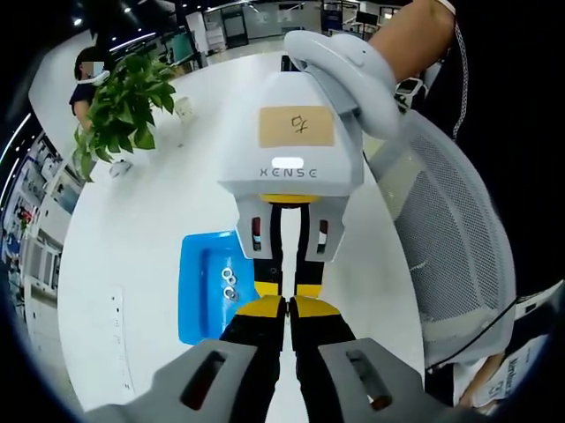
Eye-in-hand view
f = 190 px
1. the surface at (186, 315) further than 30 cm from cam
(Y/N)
N
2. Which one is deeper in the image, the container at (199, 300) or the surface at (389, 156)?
The surface at (389, 156)
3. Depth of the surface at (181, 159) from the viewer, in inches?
About 18 in
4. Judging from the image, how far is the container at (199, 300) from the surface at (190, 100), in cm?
About 86 cm
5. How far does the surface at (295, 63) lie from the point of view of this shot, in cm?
About 7 cm
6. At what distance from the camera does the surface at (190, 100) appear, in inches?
About 27 in
